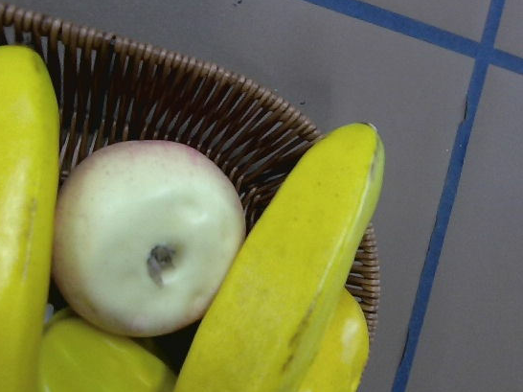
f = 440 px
**Question:** Edge to edge, how wide is the pale fruit? Reply in plain English.
**Answer:** Maybe 6.7 cm.

**Question:** Can you estimate how far the pale fruit at (150, 219) is from the banana at (261, 330)? Reply in plain English.
**Answer:** About 5.3 cm apart.

**Question:** How far away from the viewer does the banana at (261, 330) sit? Reply in plain English.
**Answer:** I'd estimate 14.4 cm.

